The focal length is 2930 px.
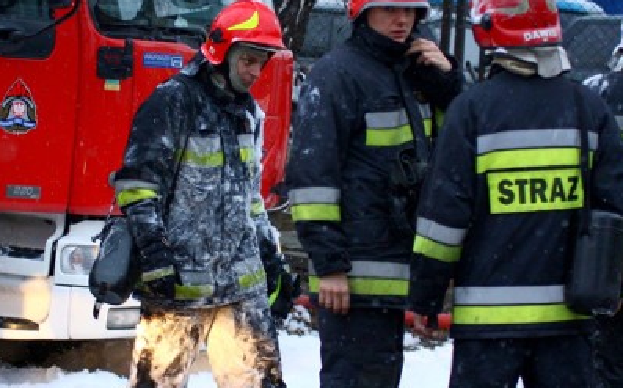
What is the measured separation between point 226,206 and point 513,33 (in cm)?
301

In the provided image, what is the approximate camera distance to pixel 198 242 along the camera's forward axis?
471 inches

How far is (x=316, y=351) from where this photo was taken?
18407 millimetres

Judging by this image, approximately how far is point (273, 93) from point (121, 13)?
55.9 inches

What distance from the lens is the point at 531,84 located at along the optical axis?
9.25 meters

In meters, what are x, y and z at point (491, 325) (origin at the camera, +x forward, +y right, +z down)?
(9.06, 0.56, 0.41)

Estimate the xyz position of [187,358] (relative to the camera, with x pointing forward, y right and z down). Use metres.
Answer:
(12.20, -0.52, 0.69)

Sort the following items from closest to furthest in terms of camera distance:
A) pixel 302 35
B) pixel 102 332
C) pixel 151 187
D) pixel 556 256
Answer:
pixel 556 256, pixel 151 187, pixel 102 332, pixel 302 35

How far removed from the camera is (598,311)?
9.04m

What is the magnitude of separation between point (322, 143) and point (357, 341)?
696 mm

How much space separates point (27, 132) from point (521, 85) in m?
6.32

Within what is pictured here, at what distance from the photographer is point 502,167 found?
9072 millimetres

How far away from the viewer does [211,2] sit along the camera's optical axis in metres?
15.9

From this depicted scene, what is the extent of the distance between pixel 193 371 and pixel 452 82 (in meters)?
6.69

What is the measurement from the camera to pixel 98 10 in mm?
15136

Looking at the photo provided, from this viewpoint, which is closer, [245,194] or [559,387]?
[559,387]

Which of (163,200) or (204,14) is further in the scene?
(204,14)

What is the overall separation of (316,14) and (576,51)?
130 inches

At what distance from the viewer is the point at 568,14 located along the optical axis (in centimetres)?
3148

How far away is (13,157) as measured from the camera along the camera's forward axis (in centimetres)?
1520

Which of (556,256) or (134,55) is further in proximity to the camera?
(134,55)

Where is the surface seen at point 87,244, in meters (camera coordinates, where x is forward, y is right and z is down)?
(14.96, -1.15, 0.26)

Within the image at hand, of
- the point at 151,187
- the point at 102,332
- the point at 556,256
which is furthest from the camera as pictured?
the point at 102,332
